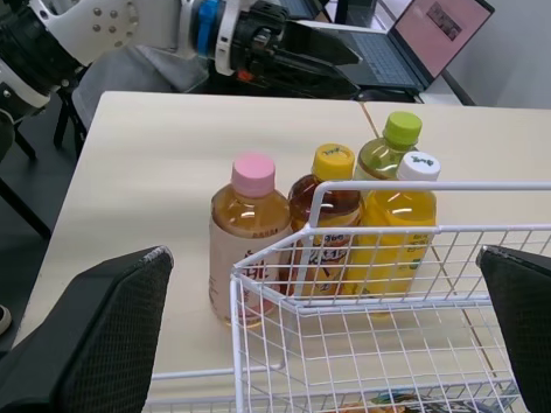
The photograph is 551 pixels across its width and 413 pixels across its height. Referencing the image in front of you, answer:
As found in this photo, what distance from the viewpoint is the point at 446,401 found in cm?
28.0

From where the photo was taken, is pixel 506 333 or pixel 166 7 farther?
pixel 166 7

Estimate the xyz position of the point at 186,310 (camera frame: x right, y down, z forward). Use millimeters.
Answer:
(-81, 95, 413)

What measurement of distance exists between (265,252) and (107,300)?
0.499ft

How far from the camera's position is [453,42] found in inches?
43.94

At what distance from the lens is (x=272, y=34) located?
1.238 ft

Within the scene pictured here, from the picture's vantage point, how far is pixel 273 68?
1.245ft

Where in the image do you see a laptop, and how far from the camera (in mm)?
(444, 18), 1173 mm

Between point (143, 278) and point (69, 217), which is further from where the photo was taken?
point (69, 217)

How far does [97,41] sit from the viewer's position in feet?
1.19

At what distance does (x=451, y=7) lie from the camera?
1165 millimetres

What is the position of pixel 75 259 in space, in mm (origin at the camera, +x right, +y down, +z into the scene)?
(-193, 52, 443)

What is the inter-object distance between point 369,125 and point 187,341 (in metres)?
0.45

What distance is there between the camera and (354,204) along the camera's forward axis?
1.176ft

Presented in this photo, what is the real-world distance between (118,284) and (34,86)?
354mm

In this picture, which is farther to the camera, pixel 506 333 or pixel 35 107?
pixel 35 107

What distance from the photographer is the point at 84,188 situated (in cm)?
52.7

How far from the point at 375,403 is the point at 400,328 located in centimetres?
14.4
